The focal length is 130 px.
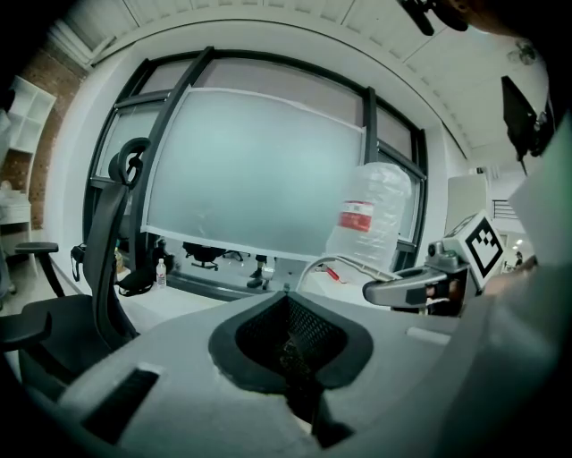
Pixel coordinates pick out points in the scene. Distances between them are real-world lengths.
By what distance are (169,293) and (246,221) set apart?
784 mm

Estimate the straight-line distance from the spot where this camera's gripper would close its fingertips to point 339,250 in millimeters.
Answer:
418

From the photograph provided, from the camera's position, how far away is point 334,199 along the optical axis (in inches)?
39.58

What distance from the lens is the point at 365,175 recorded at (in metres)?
0.418

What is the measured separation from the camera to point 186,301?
0.726 m

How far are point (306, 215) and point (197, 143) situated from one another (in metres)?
0.973

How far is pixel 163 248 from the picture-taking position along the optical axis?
899 mm

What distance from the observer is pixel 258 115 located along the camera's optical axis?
845mm

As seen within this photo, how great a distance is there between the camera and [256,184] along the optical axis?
2.960 ft

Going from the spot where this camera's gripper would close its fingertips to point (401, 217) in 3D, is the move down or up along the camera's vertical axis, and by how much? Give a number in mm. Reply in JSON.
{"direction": "up", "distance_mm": 86}

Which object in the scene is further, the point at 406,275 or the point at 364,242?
the point at 364,242

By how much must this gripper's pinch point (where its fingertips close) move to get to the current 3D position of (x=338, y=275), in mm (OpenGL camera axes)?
(195, -135, -378)

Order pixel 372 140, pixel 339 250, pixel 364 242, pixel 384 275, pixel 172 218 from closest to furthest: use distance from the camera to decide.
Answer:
pixel 384 275, pixel 364 242, pixel 339 250, pixel 172 218, pixel 372 140

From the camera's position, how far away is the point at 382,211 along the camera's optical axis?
0.390 metres

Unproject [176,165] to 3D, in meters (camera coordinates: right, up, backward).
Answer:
(-0.813, 0.459, -0.789)

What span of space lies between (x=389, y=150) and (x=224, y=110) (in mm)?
1433

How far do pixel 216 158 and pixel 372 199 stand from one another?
97.4 cm

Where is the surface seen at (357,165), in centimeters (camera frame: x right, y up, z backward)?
(61.3, 52.6, -101.3)

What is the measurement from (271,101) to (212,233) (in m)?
1.127

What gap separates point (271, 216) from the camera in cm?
94.3

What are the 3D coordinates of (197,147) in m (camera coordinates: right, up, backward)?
(-0.645, 0.584, -0.803)

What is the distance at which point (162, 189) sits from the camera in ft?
2.590

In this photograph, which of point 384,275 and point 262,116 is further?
point 262,116

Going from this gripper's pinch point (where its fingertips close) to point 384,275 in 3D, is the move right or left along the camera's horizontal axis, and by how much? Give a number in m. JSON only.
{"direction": "right", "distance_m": 0.122}

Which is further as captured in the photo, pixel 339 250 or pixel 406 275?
pixel 339 250

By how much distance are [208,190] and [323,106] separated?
1197 mm

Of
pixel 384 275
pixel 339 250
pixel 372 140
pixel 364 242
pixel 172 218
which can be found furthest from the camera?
pixel 372 140
